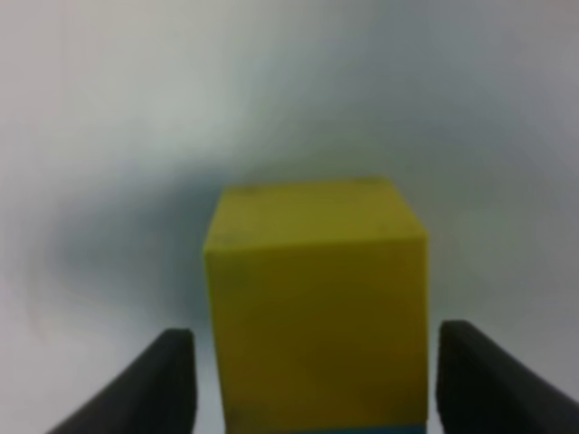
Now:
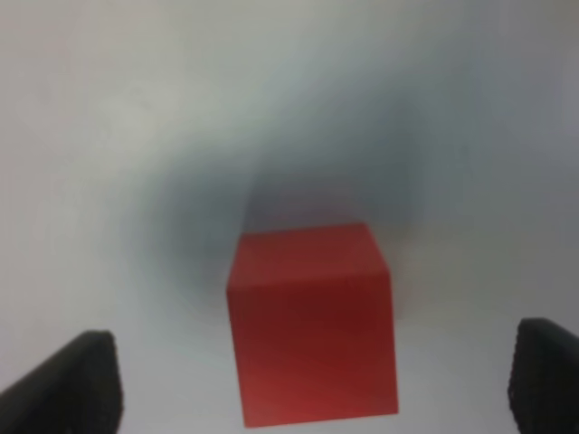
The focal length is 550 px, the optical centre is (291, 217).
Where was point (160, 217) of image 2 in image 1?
out of view
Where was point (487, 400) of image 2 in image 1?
out of view
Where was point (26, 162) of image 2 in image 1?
out of view
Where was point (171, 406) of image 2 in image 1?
out of view
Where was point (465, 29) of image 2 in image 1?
out of view
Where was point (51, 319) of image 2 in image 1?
out of view
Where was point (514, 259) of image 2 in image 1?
out of view
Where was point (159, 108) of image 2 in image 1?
out of view
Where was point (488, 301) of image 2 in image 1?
out of view
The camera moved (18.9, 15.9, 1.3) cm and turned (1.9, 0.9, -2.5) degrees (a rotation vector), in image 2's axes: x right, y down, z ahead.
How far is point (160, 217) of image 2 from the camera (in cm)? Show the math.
In image 1: out of view, so can't triangulate
Depth ~ 16.6 cm
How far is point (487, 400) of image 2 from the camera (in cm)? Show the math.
In image 1: out of view, so can't triangulate
Depth ~ 18.3 cm
